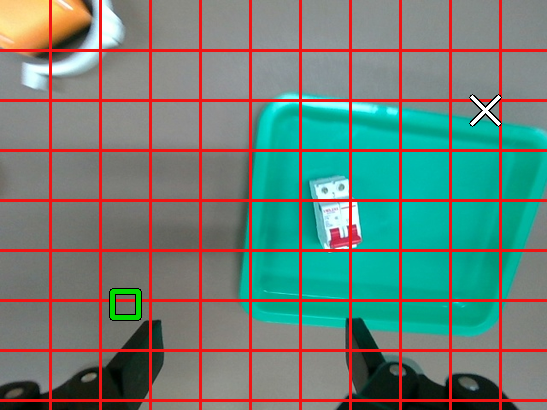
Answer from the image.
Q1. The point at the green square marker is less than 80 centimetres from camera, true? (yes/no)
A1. yes

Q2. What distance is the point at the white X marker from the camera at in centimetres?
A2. about 37.1 centimetres

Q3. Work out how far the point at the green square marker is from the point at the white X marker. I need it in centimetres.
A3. about 48.4 centimetres

